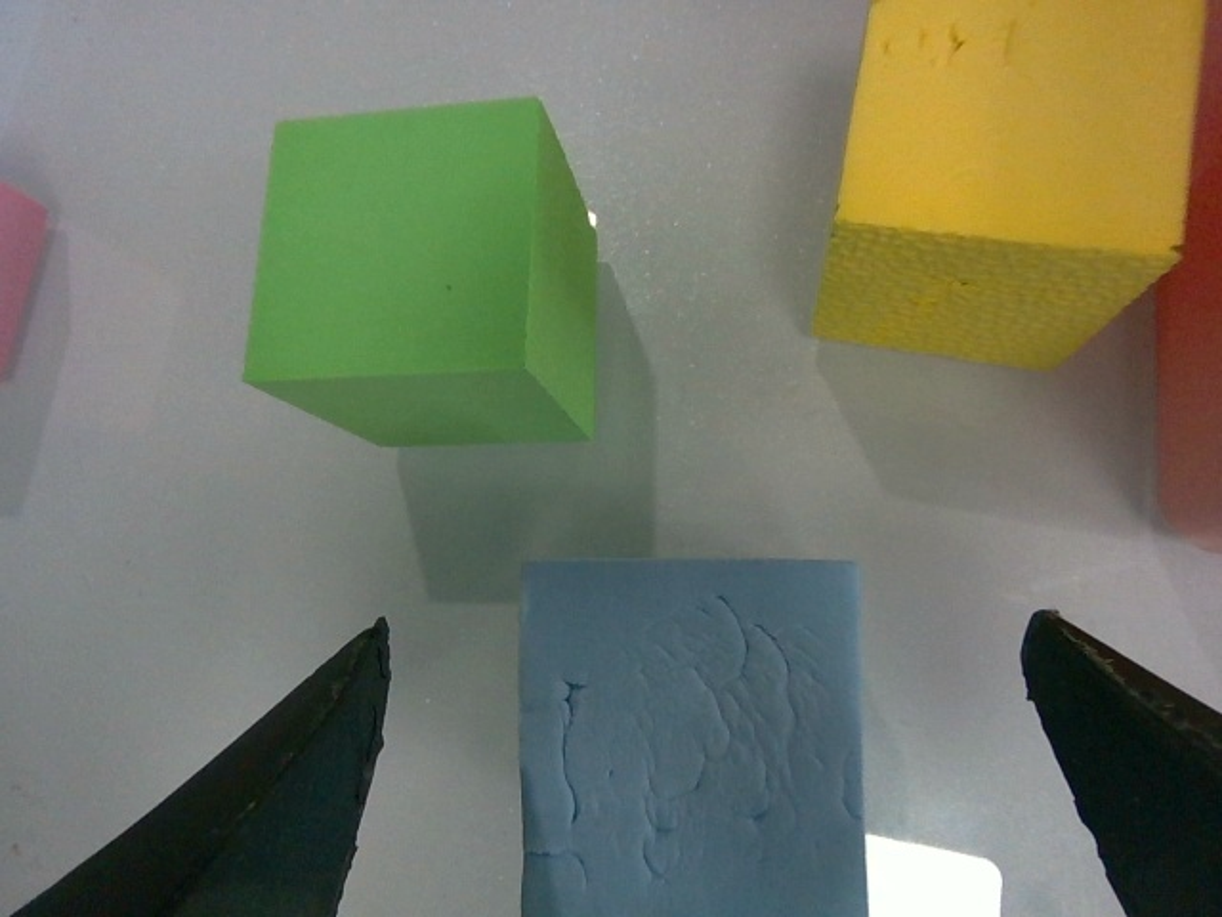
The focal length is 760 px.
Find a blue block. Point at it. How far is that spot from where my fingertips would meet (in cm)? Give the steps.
Where the fingertips would meet: at (672, 638), depth ≈ 10.0 cm
Blue block: at (690, 726), depth ≈ 12.8 cm
Ahead = object depth - fingertip depth = 12.8 - 10.0 = 2.8 cm
Right of the fingertips ≈ 0.5 cm
Down from the fingertips ≈ 2.1 cm
Distance = sqrt(ahead^2 + right^2 + down^2) = sqrt(2.8^2 + 0.5^2 + 2.1^2) = 3.5 cm
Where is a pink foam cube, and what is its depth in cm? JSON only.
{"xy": [23, 218], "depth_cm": 24.4}
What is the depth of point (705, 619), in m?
0.131
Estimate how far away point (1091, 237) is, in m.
0.134
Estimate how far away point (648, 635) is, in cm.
13.2
